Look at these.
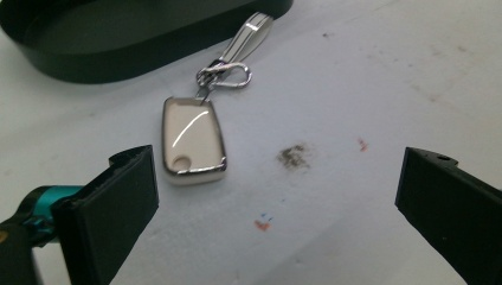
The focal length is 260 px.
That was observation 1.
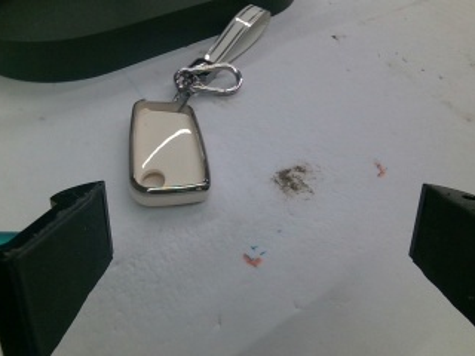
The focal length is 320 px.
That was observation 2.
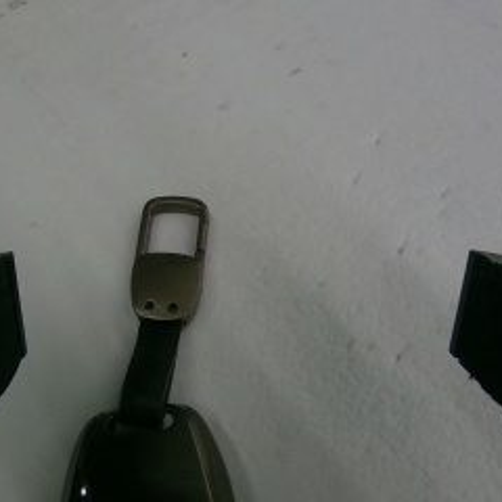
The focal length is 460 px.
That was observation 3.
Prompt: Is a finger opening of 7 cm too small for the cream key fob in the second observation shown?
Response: No.

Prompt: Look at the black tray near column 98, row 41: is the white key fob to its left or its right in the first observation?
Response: Right.

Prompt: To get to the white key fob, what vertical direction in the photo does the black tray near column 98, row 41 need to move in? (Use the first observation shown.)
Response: Down.

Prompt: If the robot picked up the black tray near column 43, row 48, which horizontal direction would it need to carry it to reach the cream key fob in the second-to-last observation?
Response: Right.

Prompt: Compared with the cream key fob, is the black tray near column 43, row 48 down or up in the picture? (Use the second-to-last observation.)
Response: Up.

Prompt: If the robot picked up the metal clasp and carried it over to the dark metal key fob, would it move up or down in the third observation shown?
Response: Down.

